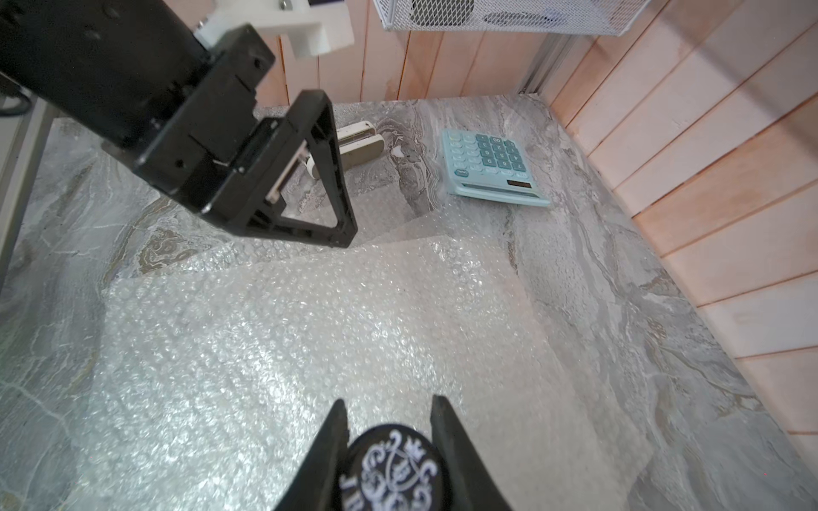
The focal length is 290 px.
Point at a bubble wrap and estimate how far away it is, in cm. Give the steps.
Position in the image: (234, 350)
Endpoints: (96, 373), (563, 372)
Apparent size = √((563 - 96)² + (373 - 372)²) = 467 px
Real size ≈ 41.2 cm
Distance = focal length · real size / apparent size = 290 · 41.2 / 467 = 25.6 cm
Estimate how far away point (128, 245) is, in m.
0.28
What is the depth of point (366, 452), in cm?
7.1
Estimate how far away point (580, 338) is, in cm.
30.8
